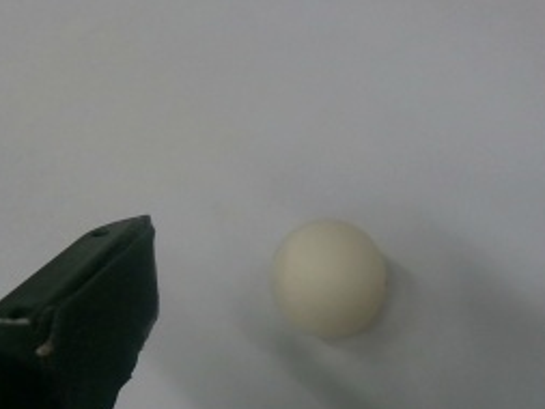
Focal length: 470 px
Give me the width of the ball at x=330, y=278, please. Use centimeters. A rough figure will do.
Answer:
Just about 4 centimeters.
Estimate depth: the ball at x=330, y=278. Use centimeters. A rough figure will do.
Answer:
Approximately 15 centimeters.
